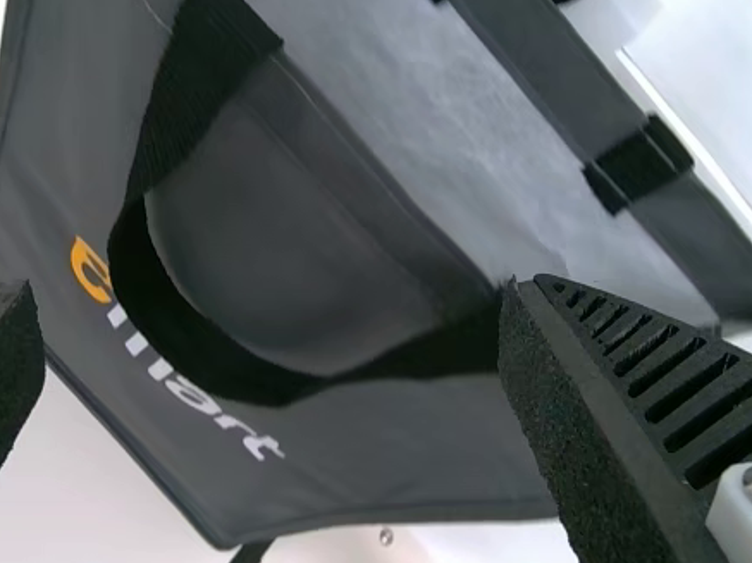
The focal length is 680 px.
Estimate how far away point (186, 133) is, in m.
0.203
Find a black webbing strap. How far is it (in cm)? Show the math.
Pixel: (649, 159)
Edge pixels: (619, 144), (654, 190)
Size in pixels = √((654 − 619)² + (190 − 144)²) = 58 px
Actual size ≈ 2.4 cm
Distance = focal length × actual size ÷ size in pixels = 680 × 2.4 ÷ 58 = 28.1 cm
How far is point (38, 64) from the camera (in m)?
0.270
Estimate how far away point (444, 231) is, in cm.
18.6
